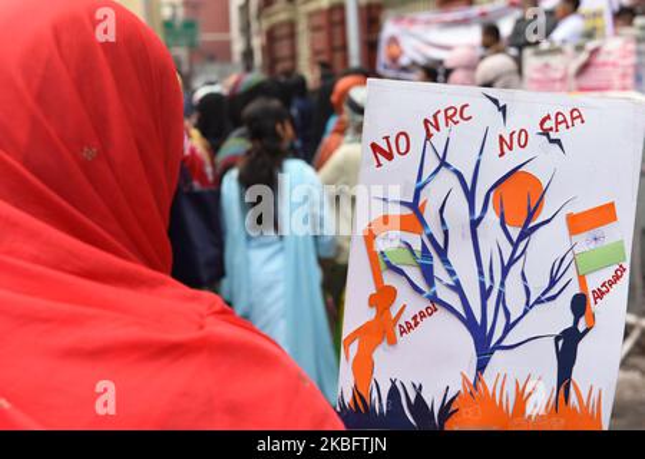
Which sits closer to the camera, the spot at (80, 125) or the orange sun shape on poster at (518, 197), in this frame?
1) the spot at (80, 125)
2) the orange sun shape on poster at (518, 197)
1) the spot at (80, 125)

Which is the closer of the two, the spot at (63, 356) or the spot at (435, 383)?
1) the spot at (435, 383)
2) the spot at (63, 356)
2) the spot at (63, 356)

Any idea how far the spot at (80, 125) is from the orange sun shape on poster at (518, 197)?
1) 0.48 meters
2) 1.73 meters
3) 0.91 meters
3) 0.91 meters

